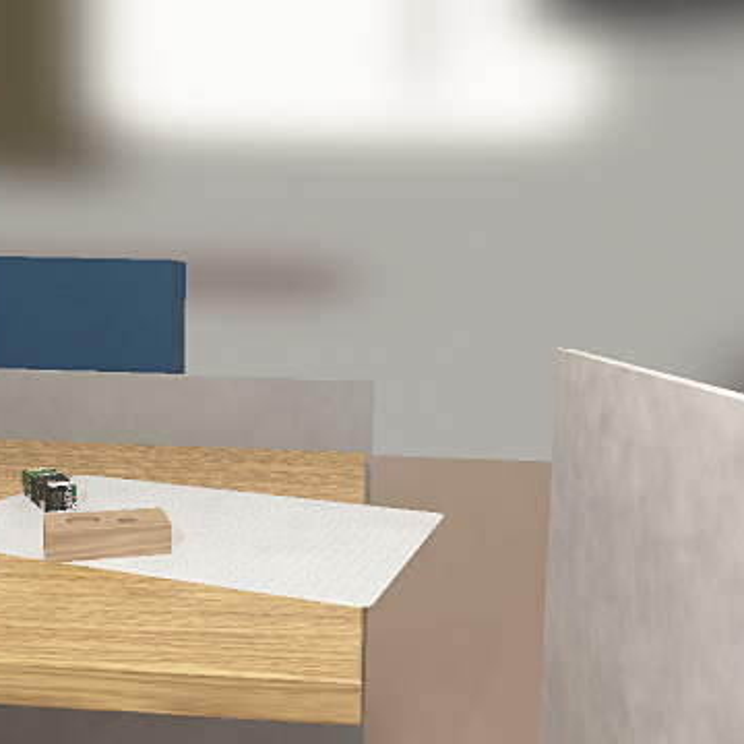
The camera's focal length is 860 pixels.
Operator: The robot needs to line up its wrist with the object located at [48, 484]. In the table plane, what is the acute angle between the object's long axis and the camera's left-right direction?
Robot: 54 deg.
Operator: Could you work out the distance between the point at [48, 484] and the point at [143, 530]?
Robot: 8 inches.
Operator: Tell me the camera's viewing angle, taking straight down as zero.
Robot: 85 deg.
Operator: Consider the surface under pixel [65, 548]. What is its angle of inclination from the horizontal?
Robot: 90 deg.
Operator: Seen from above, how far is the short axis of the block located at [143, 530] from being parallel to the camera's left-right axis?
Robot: 67 deg.
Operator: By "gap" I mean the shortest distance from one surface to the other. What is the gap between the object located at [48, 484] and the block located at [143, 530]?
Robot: 5 inches.
